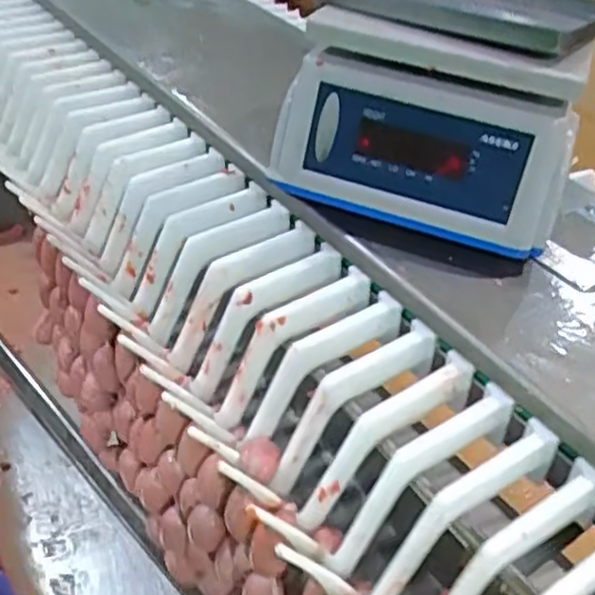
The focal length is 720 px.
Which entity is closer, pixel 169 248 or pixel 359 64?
pixel 359 64

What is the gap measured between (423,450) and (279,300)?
0.18m

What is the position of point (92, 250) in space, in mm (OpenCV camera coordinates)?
(-206, -47, 731)

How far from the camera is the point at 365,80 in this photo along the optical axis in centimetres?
55.6

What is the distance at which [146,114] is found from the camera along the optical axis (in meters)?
0.75

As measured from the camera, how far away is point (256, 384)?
0.57m

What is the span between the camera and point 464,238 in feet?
1.85

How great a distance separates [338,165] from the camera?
1.874 feet

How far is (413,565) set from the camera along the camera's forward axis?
1.476 feet

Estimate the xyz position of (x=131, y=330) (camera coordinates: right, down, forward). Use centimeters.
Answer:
(-13.8, 2.7, 60.8)

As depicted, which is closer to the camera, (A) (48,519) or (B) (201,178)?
(B) (201,178)

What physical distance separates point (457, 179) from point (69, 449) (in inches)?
23.62

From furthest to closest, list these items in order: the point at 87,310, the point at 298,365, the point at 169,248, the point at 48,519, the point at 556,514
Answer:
1. the point at 48,519
2. the point at 87,310
3. the point at 169,248
4. the point at 298,365
5. the point at 556,514

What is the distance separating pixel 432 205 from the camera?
55.5 centimetres

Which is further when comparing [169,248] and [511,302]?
[169,248]

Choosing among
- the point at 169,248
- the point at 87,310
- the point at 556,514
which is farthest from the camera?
the point at 87,310

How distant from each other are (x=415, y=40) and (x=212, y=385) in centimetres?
32.0

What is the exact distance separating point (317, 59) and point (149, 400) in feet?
1.05

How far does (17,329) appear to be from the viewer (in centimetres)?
112.4

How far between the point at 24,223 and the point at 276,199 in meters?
0.76

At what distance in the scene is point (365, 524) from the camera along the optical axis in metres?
0.47

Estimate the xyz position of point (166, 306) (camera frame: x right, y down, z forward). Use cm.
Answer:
(-11.5, 0.8, 63.8)

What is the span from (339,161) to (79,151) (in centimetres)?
33.2
